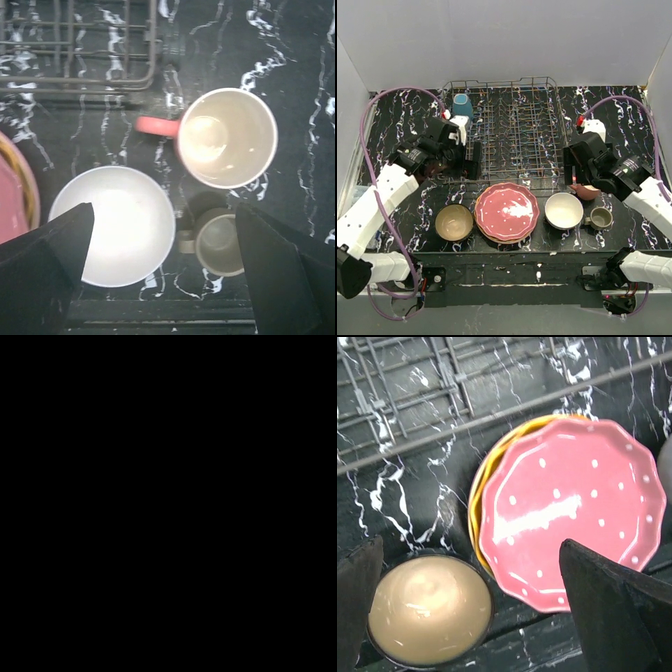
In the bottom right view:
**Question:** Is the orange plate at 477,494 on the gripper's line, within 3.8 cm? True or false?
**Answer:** false

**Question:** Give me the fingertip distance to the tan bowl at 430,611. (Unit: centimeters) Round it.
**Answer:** ~22 cm

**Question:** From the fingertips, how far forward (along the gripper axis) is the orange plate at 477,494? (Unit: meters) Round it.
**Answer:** ~0.11 m

